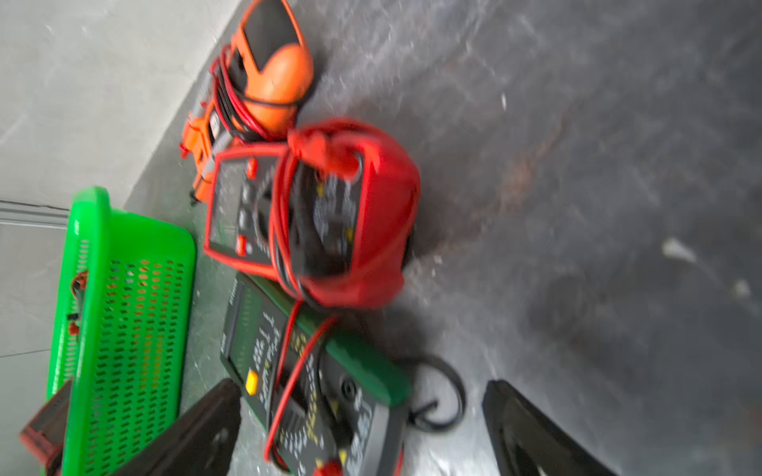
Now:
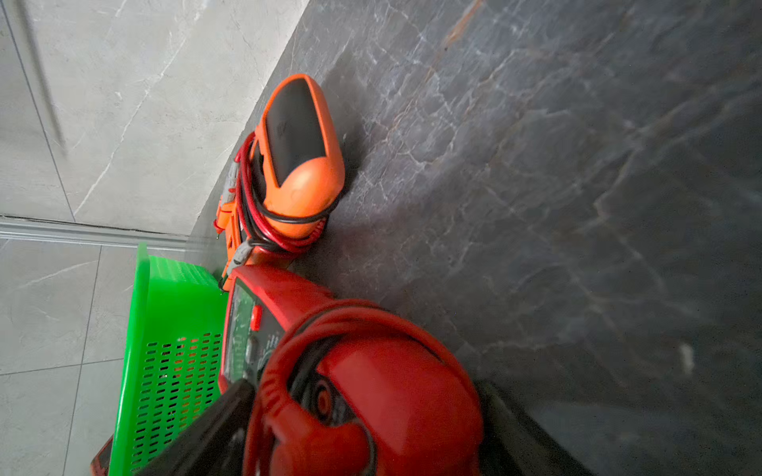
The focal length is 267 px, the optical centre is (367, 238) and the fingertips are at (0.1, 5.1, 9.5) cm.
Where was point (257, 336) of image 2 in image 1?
[253, 183]
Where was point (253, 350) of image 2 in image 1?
[250, 194]
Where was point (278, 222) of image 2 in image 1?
[259, 108]
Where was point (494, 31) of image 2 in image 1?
out of view
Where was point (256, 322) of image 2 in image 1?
[253, 170]
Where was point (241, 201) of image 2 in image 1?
[219, 101]
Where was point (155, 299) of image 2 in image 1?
[117, 222]
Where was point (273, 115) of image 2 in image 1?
[251, 21]
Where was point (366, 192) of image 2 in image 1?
[329, 89]
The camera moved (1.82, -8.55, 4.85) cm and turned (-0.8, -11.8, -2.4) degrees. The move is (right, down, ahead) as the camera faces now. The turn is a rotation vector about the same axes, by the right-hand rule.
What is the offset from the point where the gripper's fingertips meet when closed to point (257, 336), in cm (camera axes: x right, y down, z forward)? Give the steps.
In image 1: (253, 183)
Lens distortion: small
With the camera's turn undone = (253, 183) rotated by (0.8, 11.8, 2.4) degrees = (316, 179)
Shift in y = 179 - 336 = -157 px
Pixels from centre = 179 - 238 = -59 px
Depth = (focal length · move down - pixels from centre · move ahead) / shift = (267 · (-8.55) - (-59) · 4.85) / (-157) = (-2282.85 - (-286.15)) / (-157) = -1996.7 / (-157) = 12.7 cm
Right of the camera ≈ -5.2 cm
Down from the camera ≈ 4.4 cm
From the fingertips = (right, down, depth) - fingertips = (-5.2, 4.4, 12.7) - (0.1, 5.1, 9.5) = (-5.3, -0.7, 3.2) cm
Between the fingers? no
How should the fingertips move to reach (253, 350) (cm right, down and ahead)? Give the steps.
In image 1: (250, 194)
Lens distortion: small
With the camera's turn undone = (250, 194) rotated by (0.8, 11.8, 2.4) degrees = (313, 190)
Shift in y = 190 - 350 = -160 px
Pixels from centre = 190 - 238 = -48 px
Depth = (focal length · move down - pixels from centre · move ahead) / shift = (267 · (-8.55) - (-48) · 4.85) / (-160) = (-2282.85 - (-232.8)) / (-160) = -2050.05 / (-160) = 12.8 cm
Right of the camera ≈ -5.4 cm
Down from the camera ≈ 5.0 cm
From the fingertips = (right, down, depth) - fingertips = (-5.4, 5.0, 12.8) - (0.1, 5.1, 9.5) = (-5.5, -0.1, 3.3) cm
Between the fingers? no
